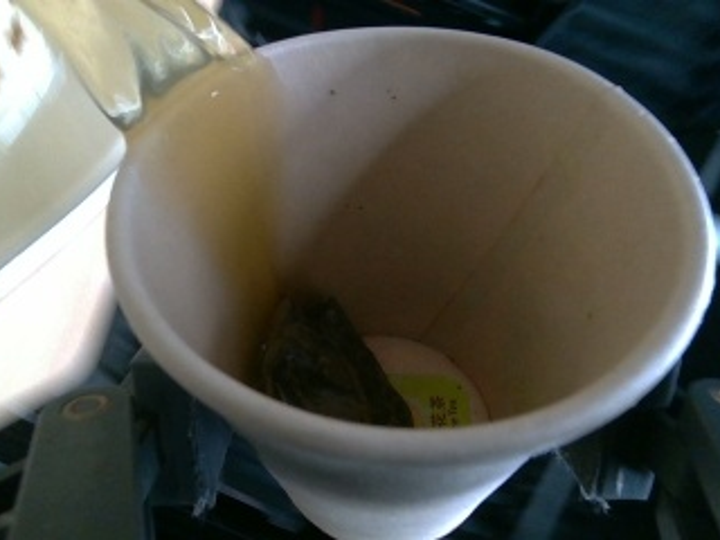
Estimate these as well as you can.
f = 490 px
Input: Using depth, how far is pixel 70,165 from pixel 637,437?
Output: Approx. 135mm.
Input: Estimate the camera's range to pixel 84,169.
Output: Approx. 124mm.
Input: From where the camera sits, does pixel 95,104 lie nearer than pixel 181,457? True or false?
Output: False.
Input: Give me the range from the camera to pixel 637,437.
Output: Approx. 73mm.
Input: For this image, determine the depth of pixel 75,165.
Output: Approx. 123mm.
